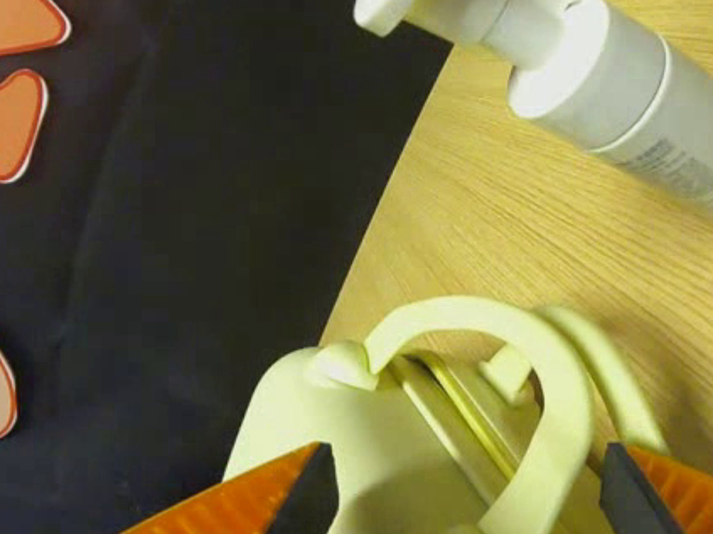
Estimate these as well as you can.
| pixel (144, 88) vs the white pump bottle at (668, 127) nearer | white pump bottle at (668, 127) |
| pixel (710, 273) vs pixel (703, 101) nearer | pixel (703, 101) |
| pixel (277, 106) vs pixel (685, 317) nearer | pixel (685, 317) |
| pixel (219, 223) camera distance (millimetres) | 609 |
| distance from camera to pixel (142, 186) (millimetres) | 560 |
